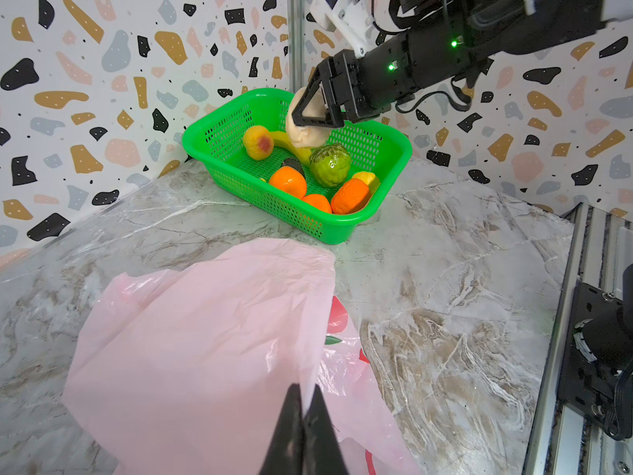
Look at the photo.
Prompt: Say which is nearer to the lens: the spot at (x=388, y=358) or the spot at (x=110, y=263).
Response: Of the spot at (x=388, y=358) and the spot at (x=110, y=263), the camera is closer to the spot at (x=388, y=358).

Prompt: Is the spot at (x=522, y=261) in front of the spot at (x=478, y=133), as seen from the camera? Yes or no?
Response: yes

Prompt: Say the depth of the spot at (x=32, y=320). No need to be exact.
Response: The distance from the camera to the spot at (x=32, y=320) comes out to 14 in.

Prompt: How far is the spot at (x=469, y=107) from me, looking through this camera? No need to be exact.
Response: In camera coordinates, the spot at (x=469, y=107) has a depth of 23 in.

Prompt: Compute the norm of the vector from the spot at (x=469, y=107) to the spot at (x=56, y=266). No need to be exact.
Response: A straight line from the spot at (x=469, y=107) to the spot at (x=56, y=266) would be 32 in long.

